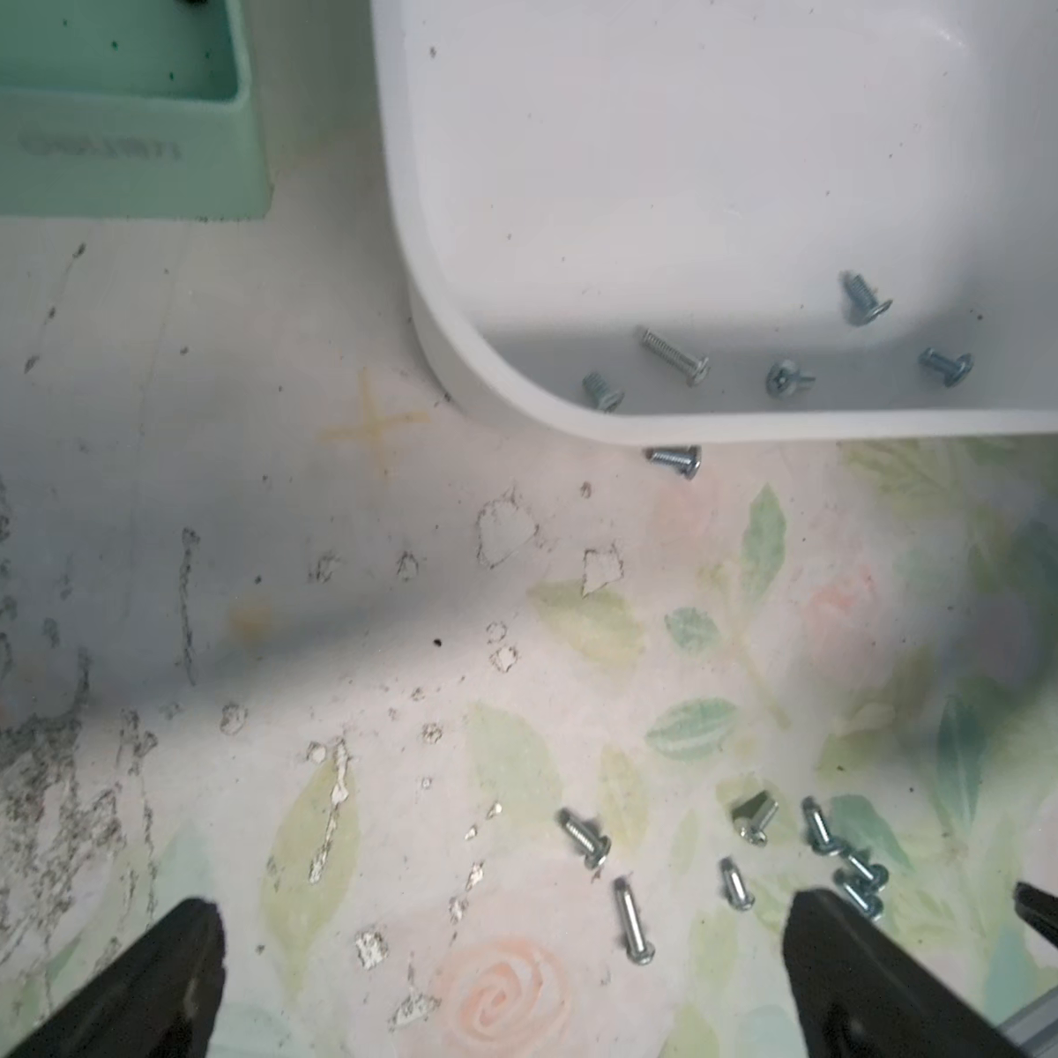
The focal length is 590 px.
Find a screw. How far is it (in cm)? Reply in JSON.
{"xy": [693, 365], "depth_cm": 20.1}
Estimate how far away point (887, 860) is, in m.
0.234
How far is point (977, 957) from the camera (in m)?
0.248
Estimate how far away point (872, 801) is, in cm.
23.1
